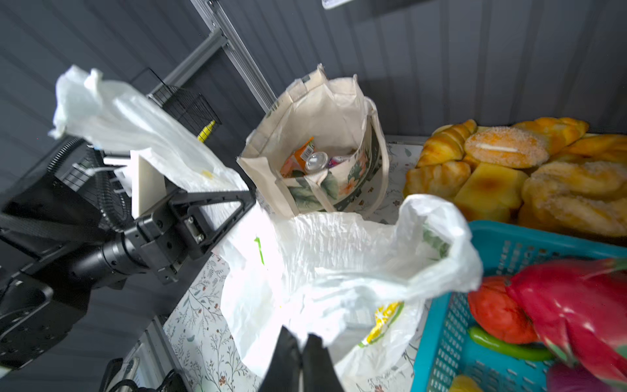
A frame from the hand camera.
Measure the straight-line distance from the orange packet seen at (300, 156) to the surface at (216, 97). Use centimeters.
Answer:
35.5
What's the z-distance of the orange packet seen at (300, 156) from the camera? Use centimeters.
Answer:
52.7
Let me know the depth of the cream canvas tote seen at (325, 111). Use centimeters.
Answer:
52.7
